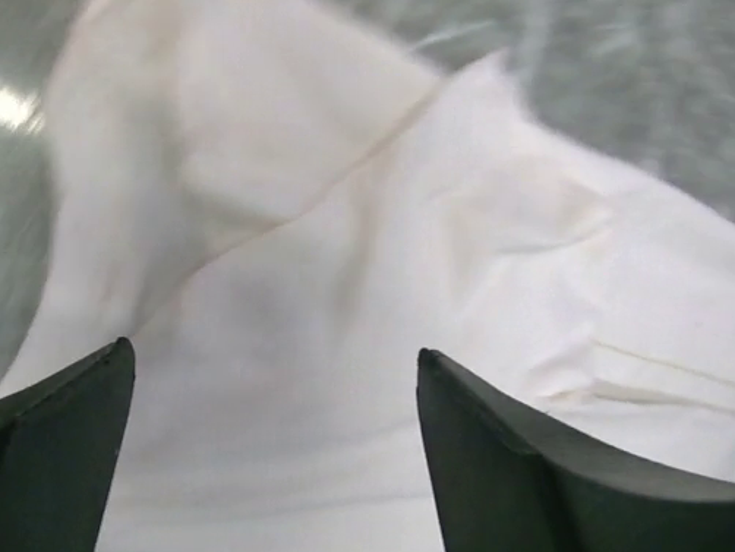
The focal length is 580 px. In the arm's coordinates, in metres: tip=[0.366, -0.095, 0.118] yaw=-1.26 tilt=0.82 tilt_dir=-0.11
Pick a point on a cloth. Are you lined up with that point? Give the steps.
Cloth: at (296, 207)
Where the gripper would land if lowered vertically: (185, 298)
Error right in the image ≈ 0.048 m
Error up in the image ≈ 0.039 m
Image right, in the arm's axes = (cos(yaw), sin(yaw)) = (cos(-1.26), sin(-1.26)) = (0.306, -0.952)
Image up, in the arm's axes = (-sin(yaw), cos(yaw)) = (0.952, 0.306)
Move = error right × image right + error up × image up = 0.048 × (0.306, -0.952) + 0.039 × (0.952, 0.306) = (0.052, -0.034) m
Goal = tip + move = (0.366, -0.095) + (0.052, -0.034) = (0.418, -0.129) m
Length of the move = √(0.052² + (-0.034)²) = 0.062 m
Lined up (within 0.02 m)? 0.062 ≥ 0.02, so no
